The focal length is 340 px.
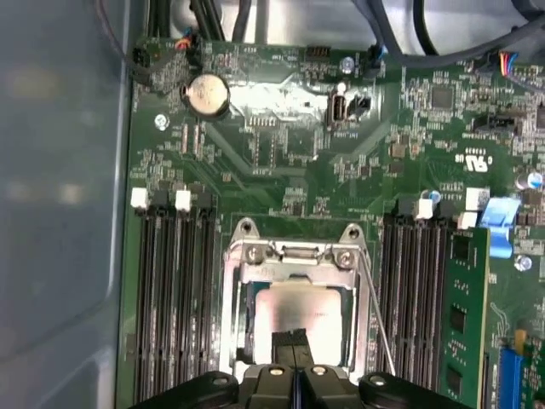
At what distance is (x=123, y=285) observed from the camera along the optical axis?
172mm

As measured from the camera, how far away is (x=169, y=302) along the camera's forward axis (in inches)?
6.76

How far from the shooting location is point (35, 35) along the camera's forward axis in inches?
4.04

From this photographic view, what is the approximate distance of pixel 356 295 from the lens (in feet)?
0.563

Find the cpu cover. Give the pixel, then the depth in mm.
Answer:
(291, 256), 169 mm

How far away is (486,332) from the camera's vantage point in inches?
7.03

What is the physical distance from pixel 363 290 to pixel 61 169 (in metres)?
0.145

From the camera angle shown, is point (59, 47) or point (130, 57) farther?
point (130, 57)

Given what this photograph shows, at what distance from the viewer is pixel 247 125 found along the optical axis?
6.89 inches

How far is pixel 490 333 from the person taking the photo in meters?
0.179

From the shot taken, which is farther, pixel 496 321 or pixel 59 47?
pixel 496 321

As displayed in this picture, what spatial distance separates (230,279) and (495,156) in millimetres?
155

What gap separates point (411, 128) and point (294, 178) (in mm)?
68

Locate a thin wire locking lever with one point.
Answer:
(376, 311)

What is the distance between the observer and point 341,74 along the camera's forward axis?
0.177m

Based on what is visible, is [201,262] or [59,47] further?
[201,262]

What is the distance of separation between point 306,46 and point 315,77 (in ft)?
0.054

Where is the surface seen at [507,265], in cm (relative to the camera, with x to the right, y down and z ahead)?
(12.6, 3.1, 17.9)

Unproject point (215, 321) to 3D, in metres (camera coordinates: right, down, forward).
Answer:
(-0.028, 0.058, 0.173)
